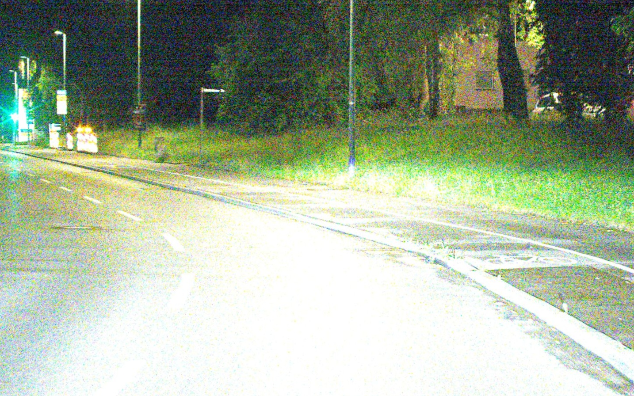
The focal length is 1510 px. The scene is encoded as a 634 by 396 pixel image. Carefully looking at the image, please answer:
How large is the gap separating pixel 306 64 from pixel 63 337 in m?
58.7

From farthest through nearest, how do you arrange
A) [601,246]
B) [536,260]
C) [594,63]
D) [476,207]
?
[594,63]
[476,207]
[601,246]
[536,260]

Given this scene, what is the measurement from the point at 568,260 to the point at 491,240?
2721mm

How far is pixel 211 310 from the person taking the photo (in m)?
12.1

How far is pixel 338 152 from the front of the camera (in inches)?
1610

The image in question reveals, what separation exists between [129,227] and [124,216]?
6.90 feet

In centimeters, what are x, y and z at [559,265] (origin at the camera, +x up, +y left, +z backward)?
(-69, -251, -1569)

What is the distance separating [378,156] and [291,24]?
30.6 metres

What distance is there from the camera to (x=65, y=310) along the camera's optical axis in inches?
467

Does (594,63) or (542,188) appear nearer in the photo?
(542,188)

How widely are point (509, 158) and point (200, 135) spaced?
38.4m

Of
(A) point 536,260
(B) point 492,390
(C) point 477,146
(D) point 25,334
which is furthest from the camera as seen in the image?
(C) point 477,146

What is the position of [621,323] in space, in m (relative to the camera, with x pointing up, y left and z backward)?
(-0.94, -2.28, -11.34)

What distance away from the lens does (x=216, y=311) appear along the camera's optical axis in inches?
477

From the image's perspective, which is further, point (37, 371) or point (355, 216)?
point (355, 216)

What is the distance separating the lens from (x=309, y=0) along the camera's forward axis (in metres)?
66.9

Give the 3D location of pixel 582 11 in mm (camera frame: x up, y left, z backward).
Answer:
(3937, -5649, -32103)

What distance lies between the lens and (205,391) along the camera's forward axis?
8.52m

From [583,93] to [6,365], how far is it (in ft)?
96.6

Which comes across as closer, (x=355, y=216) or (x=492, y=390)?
(x=492, y=390)

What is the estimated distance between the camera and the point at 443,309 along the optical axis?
12.6 meters

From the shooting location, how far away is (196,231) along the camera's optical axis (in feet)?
67.8

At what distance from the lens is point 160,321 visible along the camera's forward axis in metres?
11.5
